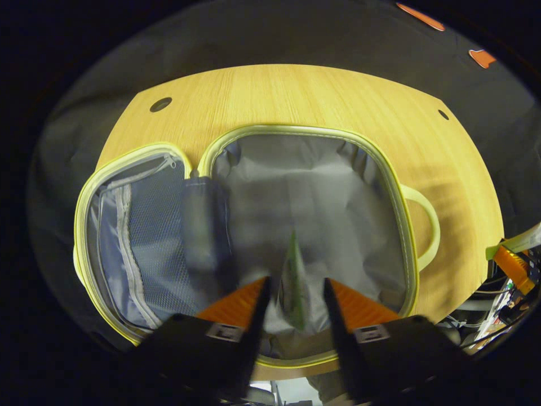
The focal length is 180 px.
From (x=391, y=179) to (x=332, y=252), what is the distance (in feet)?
0.415

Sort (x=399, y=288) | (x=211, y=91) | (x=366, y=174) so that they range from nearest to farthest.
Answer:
1. (x=399, y=288)
2. (x=366, y=174)
3. (x=211, y=91)

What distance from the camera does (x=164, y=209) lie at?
0.621 ft

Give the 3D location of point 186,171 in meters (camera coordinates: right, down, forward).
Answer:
(-0.088, -0.037, 0.172)

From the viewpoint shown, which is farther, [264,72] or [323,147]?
[264,72]

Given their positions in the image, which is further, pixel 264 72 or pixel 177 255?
pixel 264 72

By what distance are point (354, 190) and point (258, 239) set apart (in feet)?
0.487

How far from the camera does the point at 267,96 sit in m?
0.301

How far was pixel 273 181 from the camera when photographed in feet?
0.789

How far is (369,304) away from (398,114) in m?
0.450

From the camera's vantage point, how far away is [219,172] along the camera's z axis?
0.205m

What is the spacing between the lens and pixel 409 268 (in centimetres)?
14.5

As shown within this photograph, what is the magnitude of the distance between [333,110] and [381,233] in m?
0.263

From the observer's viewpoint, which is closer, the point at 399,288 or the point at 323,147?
the point at 399,288

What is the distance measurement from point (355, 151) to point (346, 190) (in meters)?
0.063

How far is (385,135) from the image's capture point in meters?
0.271

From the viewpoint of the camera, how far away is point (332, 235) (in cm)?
21.3

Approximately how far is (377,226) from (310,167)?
0.129 m

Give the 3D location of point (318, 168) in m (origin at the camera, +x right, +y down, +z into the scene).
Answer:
(0.067, -0.055, 0.243)

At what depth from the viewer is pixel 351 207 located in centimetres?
22.2

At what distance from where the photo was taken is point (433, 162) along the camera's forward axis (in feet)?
0.860

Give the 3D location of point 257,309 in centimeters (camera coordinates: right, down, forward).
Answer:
(-1.1, 7.6, 9.5)

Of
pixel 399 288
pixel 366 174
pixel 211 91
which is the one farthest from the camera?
pixel 211 91
